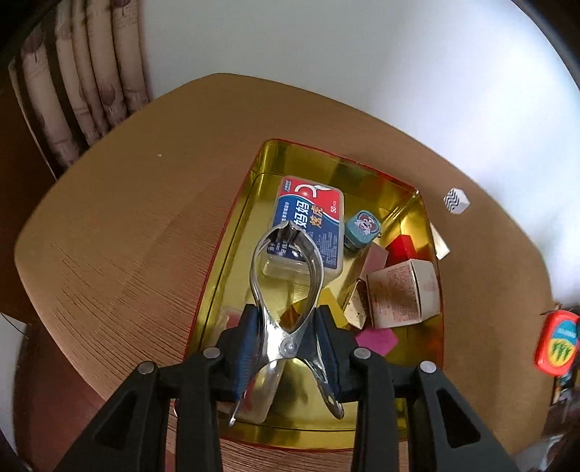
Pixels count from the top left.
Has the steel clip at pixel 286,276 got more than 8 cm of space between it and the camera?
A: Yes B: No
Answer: A
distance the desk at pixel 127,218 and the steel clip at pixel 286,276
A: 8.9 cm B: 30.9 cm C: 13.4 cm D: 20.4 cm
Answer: D
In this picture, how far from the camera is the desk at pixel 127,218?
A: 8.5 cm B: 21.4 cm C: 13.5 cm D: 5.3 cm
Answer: B
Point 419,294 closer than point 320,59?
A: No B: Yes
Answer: B
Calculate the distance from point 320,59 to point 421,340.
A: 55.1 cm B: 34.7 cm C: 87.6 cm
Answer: A
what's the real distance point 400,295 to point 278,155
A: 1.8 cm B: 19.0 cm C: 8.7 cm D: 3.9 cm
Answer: B
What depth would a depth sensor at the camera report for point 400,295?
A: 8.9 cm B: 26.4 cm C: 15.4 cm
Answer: C
